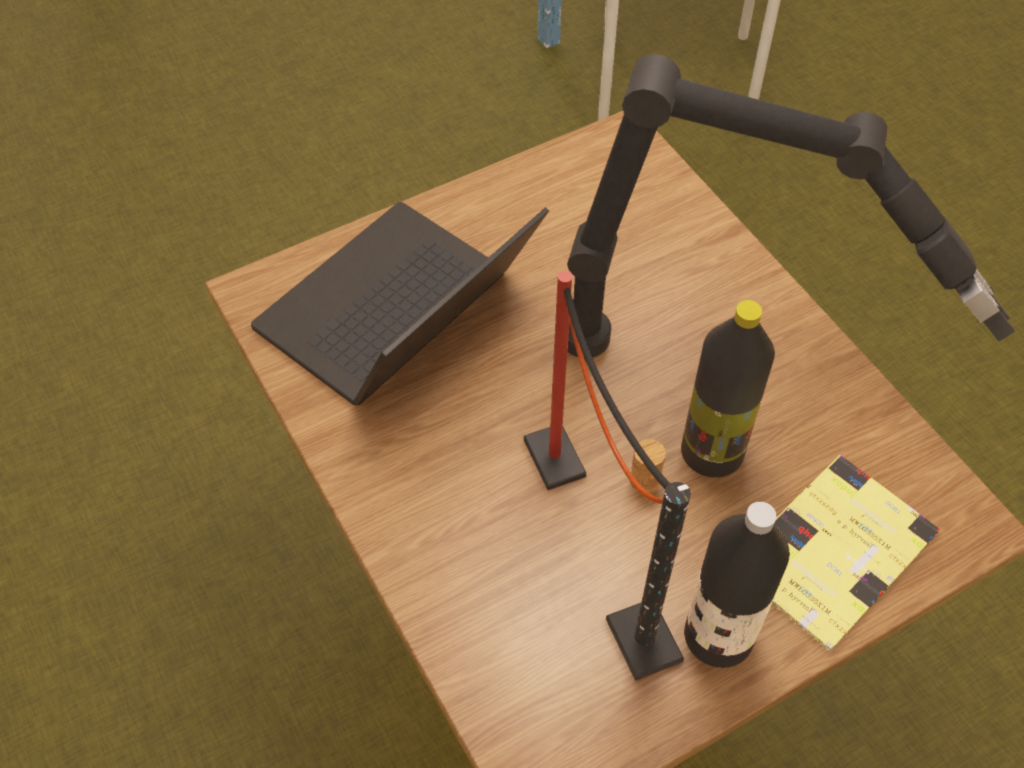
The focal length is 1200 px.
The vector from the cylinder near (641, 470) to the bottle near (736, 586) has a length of 31 cm.
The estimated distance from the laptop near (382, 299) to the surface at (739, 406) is 59 cm.
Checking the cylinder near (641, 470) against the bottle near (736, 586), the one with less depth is the bottle.
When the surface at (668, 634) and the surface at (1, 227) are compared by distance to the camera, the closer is the surface at (668, 634).
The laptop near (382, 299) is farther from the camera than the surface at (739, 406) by 30 cm.
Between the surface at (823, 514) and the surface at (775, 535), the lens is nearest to the surface at (775, 535).
